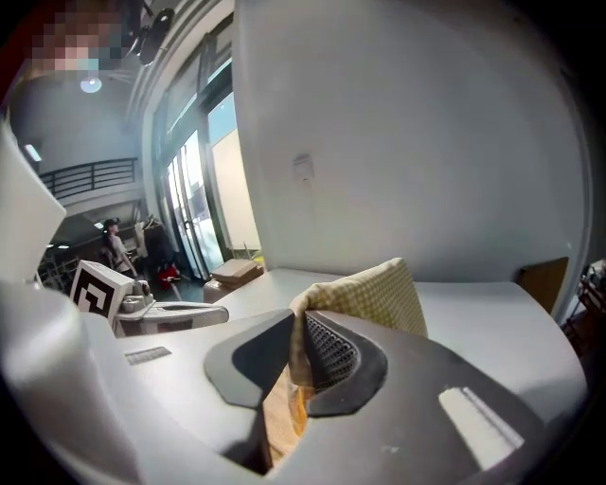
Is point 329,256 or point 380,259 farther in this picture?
point 329,256

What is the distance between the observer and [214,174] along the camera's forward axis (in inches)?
53.80

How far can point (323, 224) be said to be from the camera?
68.1 centimetres

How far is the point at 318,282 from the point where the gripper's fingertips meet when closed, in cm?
53.6

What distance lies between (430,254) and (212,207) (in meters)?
1.929

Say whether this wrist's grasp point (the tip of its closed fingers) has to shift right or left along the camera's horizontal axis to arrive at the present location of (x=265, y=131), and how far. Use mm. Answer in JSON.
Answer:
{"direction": "left", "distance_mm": 195}

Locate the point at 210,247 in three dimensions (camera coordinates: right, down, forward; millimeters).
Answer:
(-1291, 103, 1802)

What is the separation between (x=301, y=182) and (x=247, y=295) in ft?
1.948

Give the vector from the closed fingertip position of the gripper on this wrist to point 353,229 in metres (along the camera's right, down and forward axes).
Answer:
(0.235, -0.101, 0.511)

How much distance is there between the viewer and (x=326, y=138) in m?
0.551

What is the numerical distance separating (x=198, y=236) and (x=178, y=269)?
1.473 meters

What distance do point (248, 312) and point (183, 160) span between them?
2373 mm

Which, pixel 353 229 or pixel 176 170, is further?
pixel 176 170

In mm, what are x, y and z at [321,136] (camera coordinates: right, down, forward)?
(84, -464, 556)

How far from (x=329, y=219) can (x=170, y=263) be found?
11.159ft

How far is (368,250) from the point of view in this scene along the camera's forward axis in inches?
23.95

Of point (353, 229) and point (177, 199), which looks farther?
point (177, 199)

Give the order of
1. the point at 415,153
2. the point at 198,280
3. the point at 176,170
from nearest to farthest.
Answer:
1. the point at 415,153
2. the point at 176,170
3. the point at 198,280

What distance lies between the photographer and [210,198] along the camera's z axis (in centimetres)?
145.8

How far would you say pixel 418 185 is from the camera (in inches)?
17.58

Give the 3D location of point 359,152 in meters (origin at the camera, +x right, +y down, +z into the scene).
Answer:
(0.233, -0.361, 0.513)

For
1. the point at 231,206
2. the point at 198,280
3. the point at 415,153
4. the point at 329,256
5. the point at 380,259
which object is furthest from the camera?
the point at 198,280

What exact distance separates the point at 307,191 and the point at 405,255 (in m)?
0.533

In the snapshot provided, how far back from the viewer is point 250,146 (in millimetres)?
718

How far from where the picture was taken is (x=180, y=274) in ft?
8.318

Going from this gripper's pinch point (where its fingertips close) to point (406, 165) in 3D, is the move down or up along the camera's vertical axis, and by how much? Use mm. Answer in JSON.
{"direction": "up", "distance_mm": 345}

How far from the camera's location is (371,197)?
1.792 ft
